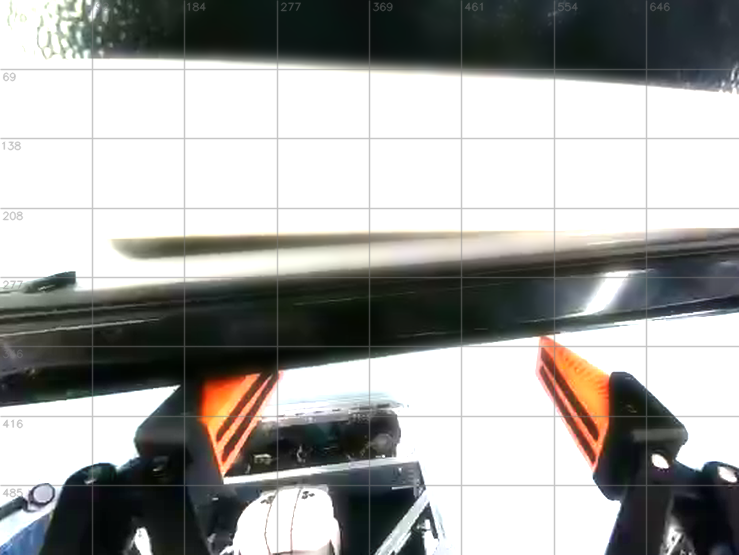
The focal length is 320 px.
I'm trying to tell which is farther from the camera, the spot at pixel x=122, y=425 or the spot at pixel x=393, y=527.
The spot at pixel x=122, y=425.
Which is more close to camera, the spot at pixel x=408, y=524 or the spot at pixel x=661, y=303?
The spot at pixel x=661, y=303.
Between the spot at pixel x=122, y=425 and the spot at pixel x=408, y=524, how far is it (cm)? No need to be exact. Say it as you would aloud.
Eighty-four centimetres.
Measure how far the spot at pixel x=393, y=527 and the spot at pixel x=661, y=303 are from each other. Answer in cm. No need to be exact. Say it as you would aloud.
Seventy centimetres.
